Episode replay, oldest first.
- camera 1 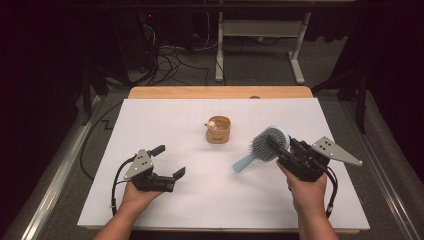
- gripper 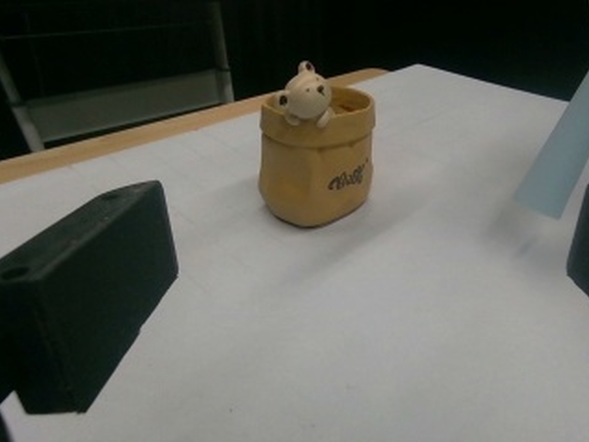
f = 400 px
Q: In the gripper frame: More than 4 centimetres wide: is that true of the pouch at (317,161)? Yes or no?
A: Yes
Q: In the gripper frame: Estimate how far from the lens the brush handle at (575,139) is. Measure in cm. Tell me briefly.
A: Close to 23.5 centimetres.
